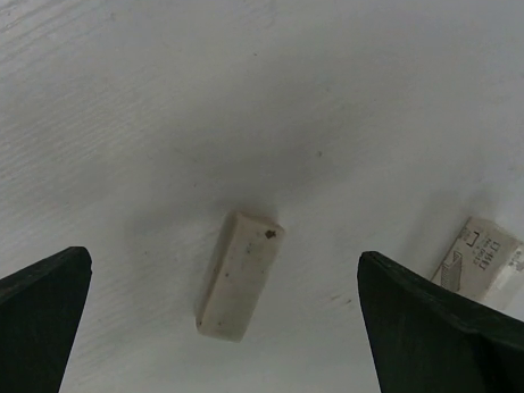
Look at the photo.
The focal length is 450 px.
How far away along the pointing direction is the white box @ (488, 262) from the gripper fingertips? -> 1.9cm.
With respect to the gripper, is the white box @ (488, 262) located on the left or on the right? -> Right.
